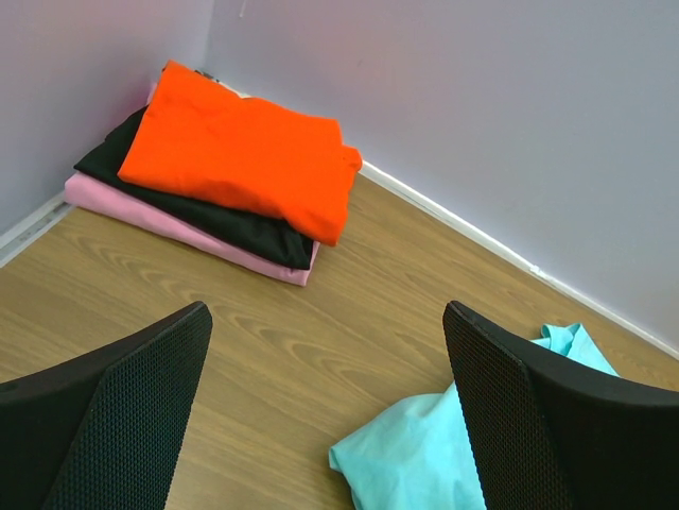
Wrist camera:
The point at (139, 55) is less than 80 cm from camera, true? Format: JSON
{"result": true}
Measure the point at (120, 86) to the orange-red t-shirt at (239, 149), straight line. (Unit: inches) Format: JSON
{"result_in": 6.4}
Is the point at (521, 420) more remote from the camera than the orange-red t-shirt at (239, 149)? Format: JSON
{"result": false}
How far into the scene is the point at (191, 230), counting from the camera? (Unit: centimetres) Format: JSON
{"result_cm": 42.1}
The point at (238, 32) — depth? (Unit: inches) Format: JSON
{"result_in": 23.0}
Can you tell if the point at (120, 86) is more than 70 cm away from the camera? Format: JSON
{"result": false}
